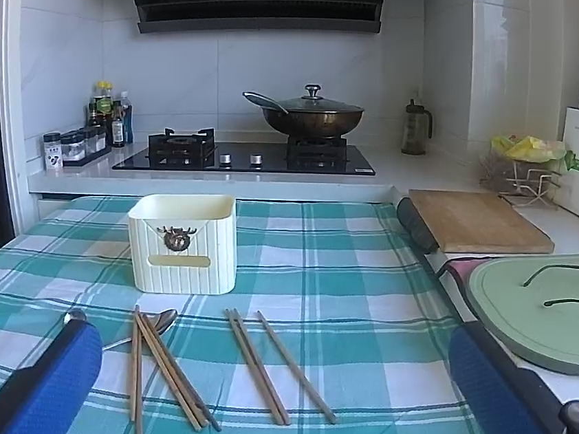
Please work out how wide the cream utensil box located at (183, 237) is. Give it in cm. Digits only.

16.3

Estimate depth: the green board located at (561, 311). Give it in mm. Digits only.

421

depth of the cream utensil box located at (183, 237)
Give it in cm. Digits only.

61.6

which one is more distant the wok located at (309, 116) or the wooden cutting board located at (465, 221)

wok

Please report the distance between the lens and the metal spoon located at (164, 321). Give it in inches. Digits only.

21.3

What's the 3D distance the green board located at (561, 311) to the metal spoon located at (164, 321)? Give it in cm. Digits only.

51.8

